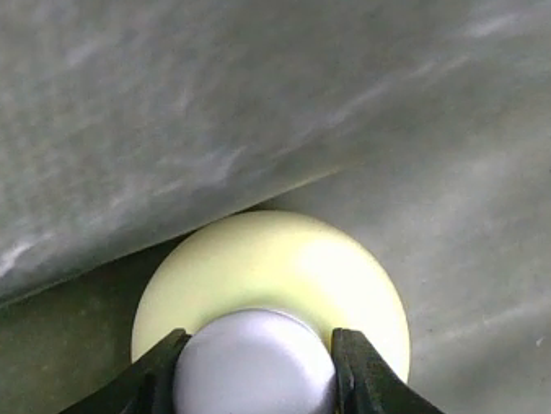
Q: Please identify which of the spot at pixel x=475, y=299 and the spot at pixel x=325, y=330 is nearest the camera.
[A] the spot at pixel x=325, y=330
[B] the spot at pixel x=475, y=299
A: A
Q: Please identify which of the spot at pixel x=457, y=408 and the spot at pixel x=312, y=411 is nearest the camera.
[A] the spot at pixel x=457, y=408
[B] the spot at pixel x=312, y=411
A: B
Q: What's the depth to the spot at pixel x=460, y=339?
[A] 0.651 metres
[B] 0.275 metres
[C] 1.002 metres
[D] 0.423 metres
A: B
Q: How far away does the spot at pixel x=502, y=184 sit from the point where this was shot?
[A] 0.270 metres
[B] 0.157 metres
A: A
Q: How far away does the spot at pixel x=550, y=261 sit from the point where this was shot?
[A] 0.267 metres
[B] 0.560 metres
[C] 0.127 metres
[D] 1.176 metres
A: A
